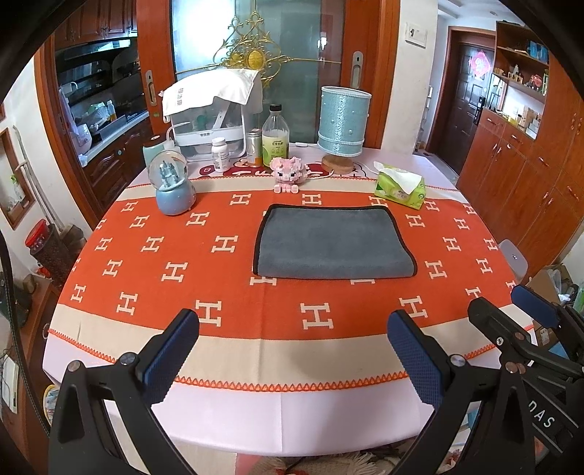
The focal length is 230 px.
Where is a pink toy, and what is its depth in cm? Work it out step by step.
Pixel: (288, 172)
Opposite edges: (288, 158), (288, 192)
Size in pixels = 192 - 158 = 34 px
Physical size ~ 8.5 cm
Depth = focal length * physical size / size in pixels = 230 * 8.5 / 34 = 57.5 cm
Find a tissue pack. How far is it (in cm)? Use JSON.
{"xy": [388, 188], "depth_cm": 52.4}
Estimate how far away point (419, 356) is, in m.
0.07
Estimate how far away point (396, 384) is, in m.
0.26
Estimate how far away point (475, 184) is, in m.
1.59
